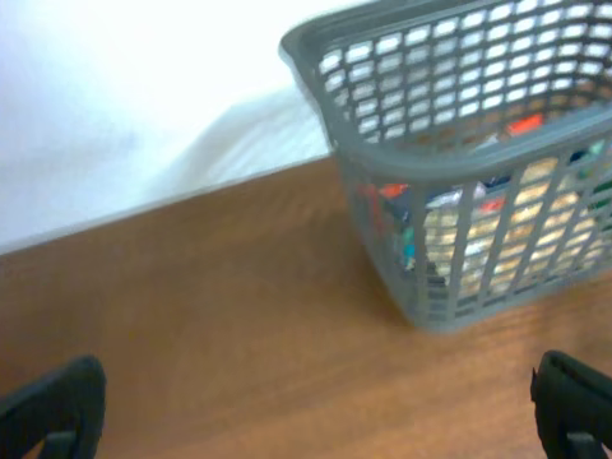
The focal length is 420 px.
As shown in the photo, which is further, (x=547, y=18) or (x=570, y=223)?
(x=547, y=18)

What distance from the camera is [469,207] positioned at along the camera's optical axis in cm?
27.6

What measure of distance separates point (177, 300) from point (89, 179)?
0.262 metres

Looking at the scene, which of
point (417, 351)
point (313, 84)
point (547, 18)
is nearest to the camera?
point (313, 84)

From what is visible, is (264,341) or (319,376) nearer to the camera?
(319,376)

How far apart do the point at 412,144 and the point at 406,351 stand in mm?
272

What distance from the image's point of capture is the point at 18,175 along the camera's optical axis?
0.642m

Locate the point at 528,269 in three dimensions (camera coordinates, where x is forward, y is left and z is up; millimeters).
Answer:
(379, -212, -38)

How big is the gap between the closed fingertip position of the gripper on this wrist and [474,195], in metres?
0.214

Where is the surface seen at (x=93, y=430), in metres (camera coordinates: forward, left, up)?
(0.092, 0.046, -0.044)

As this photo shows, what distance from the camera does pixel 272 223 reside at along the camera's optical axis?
0.637 metres

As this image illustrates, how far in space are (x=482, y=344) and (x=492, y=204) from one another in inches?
7.86

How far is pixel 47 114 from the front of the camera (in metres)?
0.594

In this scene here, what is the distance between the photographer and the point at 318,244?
0.588 metres

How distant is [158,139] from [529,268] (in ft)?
1.787

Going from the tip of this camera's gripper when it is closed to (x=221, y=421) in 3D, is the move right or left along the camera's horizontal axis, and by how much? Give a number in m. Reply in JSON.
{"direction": "left", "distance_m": 0.094}

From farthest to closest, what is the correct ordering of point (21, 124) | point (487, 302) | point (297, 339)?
1. point (21, 124)
2. point (297, 339)
3. point (487, 302)

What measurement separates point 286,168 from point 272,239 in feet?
0.548

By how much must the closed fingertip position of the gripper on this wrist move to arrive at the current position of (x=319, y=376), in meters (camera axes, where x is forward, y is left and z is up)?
(0.355, -0.010, -0.126)

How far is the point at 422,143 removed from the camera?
1.823 feet

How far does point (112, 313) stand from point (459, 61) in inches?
21.90

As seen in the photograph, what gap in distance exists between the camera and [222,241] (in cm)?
63.2

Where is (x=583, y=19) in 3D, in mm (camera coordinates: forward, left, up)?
(489, -346, 262)

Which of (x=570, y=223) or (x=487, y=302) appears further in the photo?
(x=487, y=302)

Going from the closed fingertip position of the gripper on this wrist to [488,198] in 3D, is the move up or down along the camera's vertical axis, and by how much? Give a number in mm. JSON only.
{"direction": "up", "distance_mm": 55}

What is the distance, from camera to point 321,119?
0.960 feet

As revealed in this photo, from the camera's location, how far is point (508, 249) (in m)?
0.341
